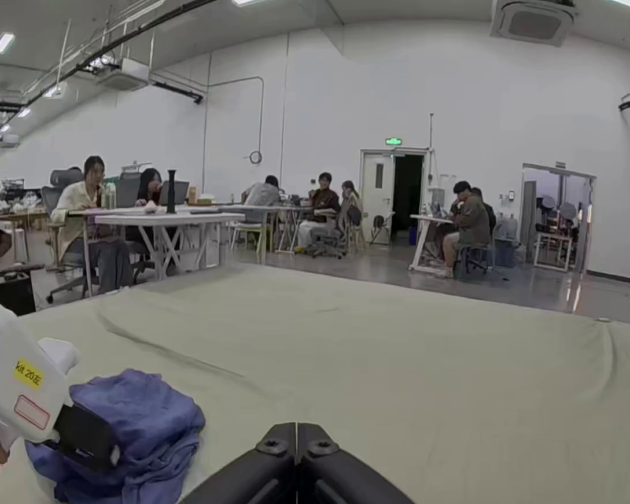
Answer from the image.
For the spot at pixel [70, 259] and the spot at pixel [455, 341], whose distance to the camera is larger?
The spot at pixel [70, 259]
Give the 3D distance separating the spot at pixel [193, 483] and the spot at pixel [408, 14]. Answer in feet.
27.6 feet
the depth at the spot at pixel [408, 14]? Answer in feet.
19.9 feet
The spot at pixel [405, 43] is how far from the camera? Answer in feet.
21.1 feet
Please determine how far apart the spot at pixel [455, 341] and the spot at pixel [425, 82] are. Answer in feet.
23.6 feet
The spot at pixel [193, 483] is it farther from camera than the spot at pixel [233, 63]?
No
